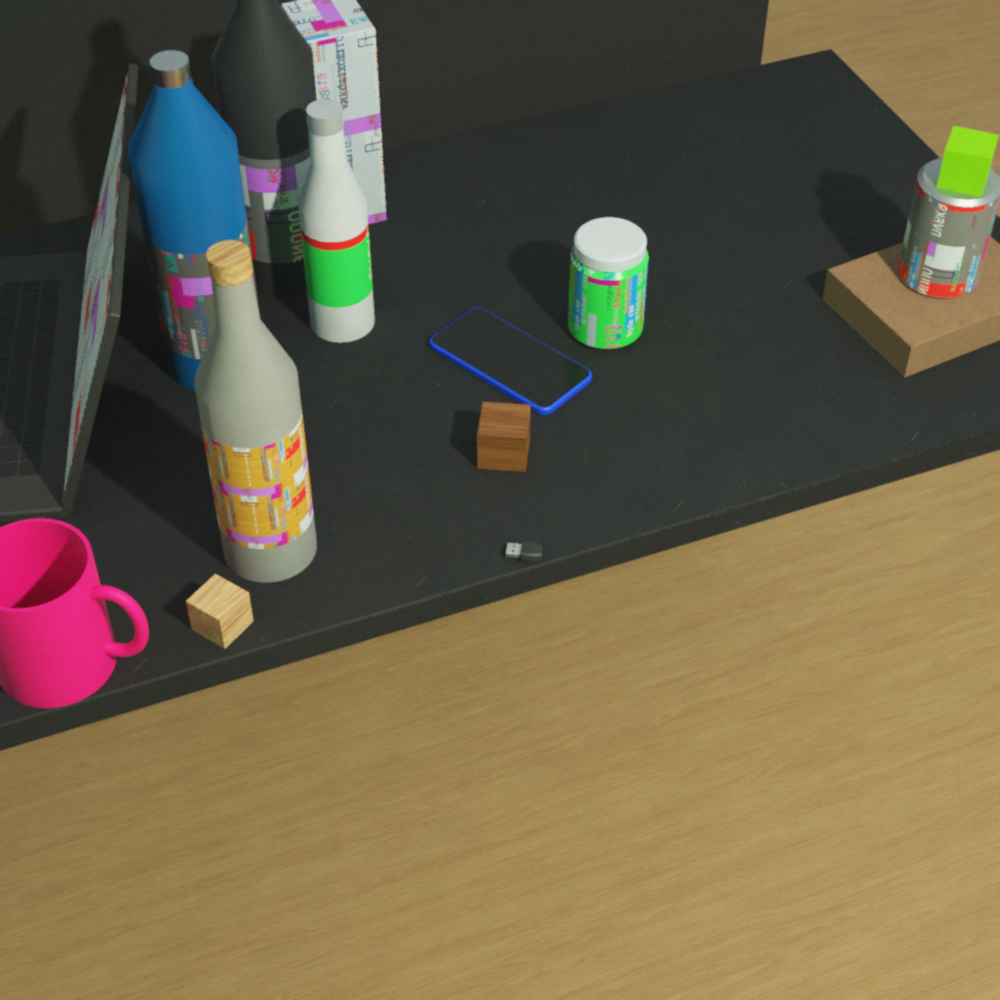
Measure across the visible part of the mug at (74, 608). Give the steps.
Real size ≈ 13.4 cm
Edge pixels: (74, 527), (74, 702)
Size in the image = 702 - 527 = 175 px
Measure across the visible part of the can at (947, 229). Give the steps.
Real size ≈ 7.3 cm
Edge pixels: (908, 220), (989, 239)
Size in the image = √((989 - 908)² + (239 - 220)²) = 83 px
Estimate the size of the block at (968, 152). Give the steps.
Real size ≈ 5.5 cm
Edge pixels: (960, 192), (974, 130)
Size in the image = √((974 - 960)² + (192 - 130)²) = 64 px
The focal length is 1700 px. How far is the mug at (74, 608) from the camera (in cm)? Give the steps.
Depth = focal length × real size / size in the image = 1700 × 13.4 / 175 = 130.2 cm
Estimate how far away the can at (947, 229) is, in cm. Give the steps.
Depth = focal length × real size / size in the image = 1700 × 7.3 / 83 = 149.5 cm
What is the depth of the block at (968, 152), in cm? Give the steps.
Depth = focal length × real size / size in the image = 1700 × 5.5 / 64 = 146.1 cm
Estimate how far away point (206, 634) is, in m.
1.32
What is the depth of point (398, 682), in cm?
237.1
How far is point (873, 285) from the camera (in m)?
1.57
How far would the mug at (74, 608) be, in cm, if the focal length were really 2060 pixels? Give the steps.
Depth = focal length × real size / size in the image = 2060 × 13.4 / 175 = 157.7 cm
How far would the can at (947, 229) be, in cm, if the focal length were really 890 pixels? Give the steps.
Depth = focal length × real size / size in the image = 890 × 7.3 / 83 = 78.3 cm
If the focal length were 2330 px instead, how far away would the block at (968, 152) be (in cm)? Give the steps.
Depth = focal length × real size / size in the image = 2330 × 5.5 / 64 = 200.2 cm
